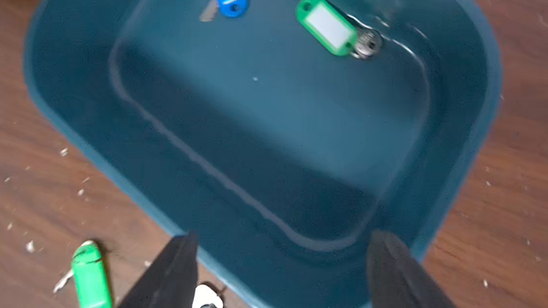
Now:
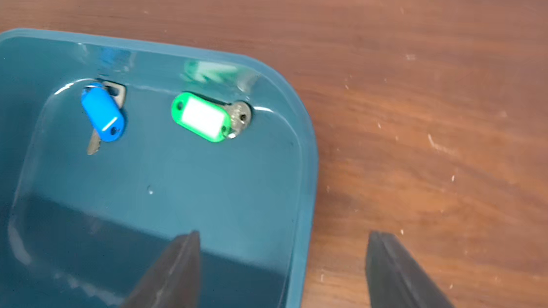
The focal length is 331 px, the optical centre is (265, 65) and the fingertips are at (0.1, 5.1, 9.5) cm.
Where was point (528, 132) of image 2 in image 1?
out of view
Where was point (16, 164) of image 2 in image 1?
[129, 6]
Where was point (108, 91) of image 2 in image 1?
out of view
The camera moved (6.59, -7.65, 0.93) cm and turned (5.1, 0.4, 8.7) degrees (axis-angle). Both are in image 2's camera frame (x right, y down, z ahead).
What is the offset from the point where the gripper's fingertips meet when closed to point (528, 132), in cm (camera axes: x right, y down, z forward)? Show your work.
Match in image 1: out of view, so can't triangulate
Depth ≈ 19.0 cm
Right of the camera ≈ 15.1 cm
Down from the camera ≈ 3.6 cm
From the fingertips = (right, down, depth) − fingertips = (15.1, 3.6, 19.0) − (0.1, 5.1, 9.5) = (15.0, -1.5, 9.5) cm
Would the fingertips close on that exact spot? no
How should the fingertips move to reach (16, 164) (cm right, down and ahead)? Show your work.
Match in image 1: (129, 6)
Lens distortion: small, but non-square pixels can throw off triangulation
Depth ≈ 25.2 cm
Right of the camera ≈ -19.1 cm
Down from the camera ≈ 7.1 cm
From the fingertips = (right, down, depth) − fingertips = (-19.1, 7.1, 25.2) − (0.1, 5.1, 9.5) = (-19.2, 2.0, 15.7) cm
Would the fingertips close on that exact spot? no
